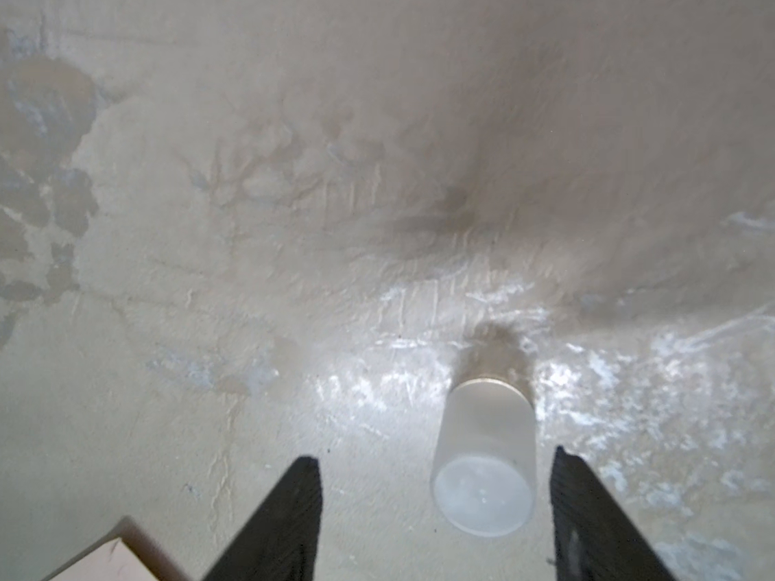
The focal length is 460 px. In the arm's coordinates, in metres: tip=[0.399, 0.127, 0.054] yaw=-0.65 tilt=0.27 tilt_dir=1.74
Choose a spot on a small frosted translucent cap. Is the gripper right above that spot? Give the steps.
Small frosted translucent cap: pixel (485, 462)
Spot straight below the gripper: (455, 399)
Error right in the picture ≈ 0.010 m
Error up in the picture ≈ -0.003 m
Picture right, in the arm's axes = (cos(yaw), sin(yaw)) = (cos(-0.65), sin(-0.65)) = (0.796, -0.605)
Picture up, in the arm's axes = (-sin(yaw), cos(yaw)) = (0.605, 0.796)
Move = error right × picture right + error up × picture up = 0.010 × (0.796, -0.605) + (-0.003) × (0.605, 0.796) = (0.006, -0.008) m
New position = tip + move = (0.399, 0.127) + (0.006, -0.008) = (0.405, 0.119) m
Distance to move = √(0.006² + (-0.008)²) = 0.010 m
Lined up (within 0.02 m)? 0.010 < 0.02, so yes
